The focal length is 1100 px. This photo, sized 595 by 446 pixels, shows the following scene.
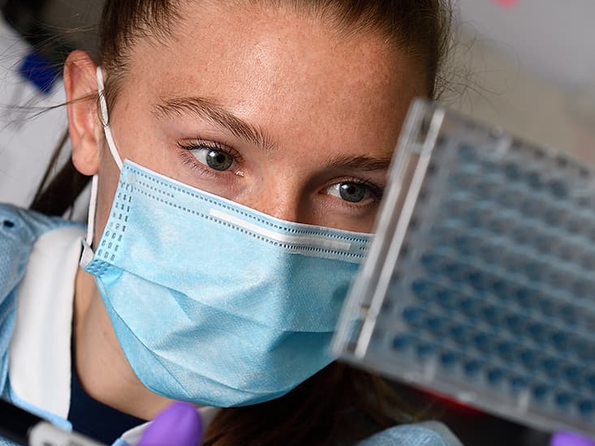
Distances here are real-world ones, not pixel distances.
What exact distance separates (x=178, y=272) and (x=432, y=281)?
1.29 ft

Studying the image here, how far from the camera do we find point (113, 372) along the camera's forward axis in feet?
4.07

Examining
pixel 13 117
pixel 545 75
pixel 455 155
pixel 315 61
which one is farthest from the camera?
pixel 545 75

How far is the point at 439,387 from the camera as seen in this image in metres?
0.71

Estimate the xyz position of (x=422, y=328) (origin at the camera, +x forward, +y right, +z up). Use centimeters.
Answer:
(72, 8, -7)

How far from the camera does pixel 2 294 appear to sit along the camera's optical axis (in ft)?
4.03

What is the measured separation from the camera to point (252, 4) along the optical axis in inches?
43.5

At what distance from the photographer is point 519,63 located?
280 centimetres

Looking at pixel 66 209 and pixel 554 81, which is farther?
pixel 554 81

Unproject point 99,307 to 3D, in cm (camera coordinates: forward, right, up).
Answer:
(125, -23, -10)

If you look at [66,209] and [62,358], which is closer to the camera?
[62,358]

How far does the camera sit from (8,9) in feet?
7.50

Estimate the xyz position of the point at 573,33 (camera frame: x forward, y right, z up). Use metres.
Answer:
(2.82, 0.70, 0.48)

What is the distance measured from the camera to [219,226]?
1.04 metres

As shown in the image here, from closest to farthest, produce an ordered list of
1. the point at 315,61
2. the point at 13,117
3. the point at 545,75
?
the point at 315,61, the point at 13,117, the point at 545,75

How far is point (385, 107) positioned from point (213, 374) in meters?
0.31

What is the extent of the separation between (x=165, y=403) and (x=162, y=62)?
0.40m

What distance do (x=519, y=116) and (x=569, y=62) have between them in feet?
0.64

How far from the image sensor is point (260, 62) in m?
1.06

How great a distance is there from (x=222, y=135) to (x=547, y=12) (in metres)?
1.94

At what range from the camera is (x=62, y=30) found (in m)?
1.50

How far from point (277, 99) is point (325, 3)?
0.40ft

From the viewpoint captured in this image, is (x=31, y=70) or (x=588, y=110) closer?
(x=31, y=70)
